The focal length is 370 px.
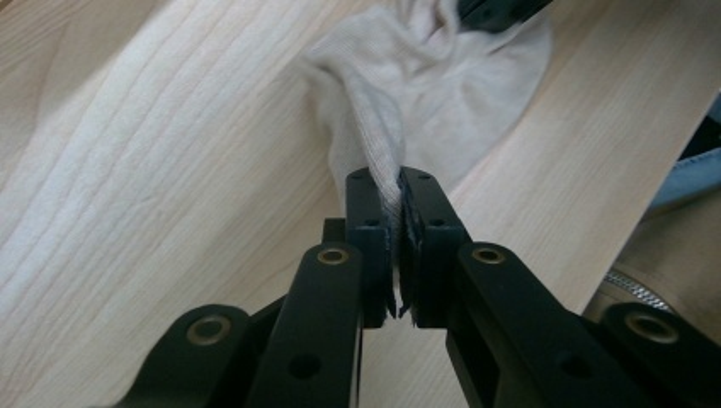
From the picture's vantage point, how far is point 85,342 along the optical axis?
14.1cm

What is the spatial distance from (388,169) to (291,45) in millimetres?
92

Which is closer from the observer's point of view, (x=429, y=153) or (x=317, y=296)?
(x=317, y=296)

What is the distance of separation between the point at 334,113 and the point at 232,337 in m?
0.104

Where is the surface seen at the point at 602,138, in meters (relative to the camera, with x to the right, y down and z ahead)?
(0.127, -0.034, 0.190)

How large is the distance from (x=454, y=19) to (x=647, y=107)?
12.0 centimetres

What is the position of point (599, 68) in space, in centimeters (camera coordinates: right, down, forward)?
(12.8, -7.1, 19.3)

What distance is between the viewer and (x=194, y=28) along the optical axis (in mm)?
157

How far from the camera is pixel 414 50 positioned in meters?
0.158

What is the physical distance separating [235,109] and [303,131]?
0.030 metres

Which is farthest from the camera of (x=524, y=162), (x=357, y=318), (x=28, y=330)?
(x=524, y=162)

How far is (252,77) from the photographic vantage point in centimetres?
16.0

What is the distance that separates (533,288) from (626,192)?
0.170 metres

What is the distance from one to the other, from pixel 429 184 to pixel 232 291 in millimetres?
99

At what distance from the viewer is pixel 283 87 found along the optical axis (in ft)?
0.531

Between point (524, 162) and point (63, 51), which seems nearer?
point (63, 51)

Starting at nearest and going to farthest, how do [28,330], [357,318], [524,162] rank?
[357,318] → [28,330] → [524,162]

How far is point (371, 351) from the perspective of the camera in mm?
160

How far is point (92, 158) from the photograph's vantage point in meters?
0.146

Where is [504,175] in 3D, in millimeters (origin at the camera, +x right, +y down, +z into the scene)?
(71, -13, 178)

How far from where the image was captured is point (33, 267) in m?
0.139

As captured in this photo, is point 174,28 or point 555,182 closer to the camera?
point 174,28

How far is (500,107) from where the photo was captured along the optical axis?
0.172 metres
